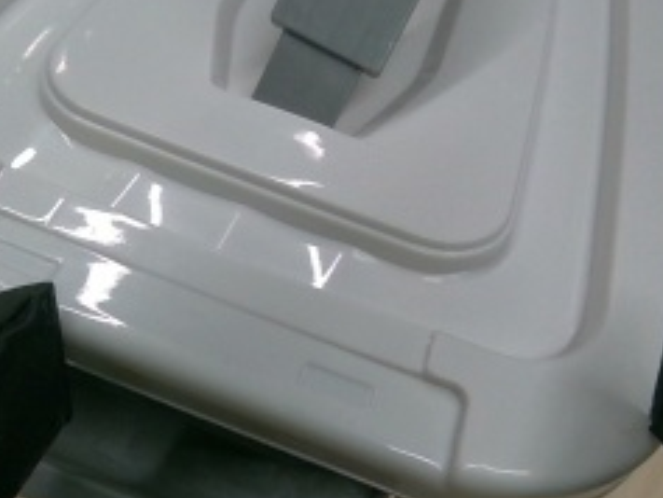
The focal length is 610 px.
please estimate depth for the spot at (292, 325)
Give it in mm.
98 mm
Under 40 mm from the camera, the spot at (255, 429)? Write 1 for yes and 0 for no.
0
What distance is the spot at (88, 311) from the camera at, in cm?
9.2 cm
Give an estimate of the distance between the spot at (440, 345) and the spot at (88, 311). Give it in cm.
5.6 cm
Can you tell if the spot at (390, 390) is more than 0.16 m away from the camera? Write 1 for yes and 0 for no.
0
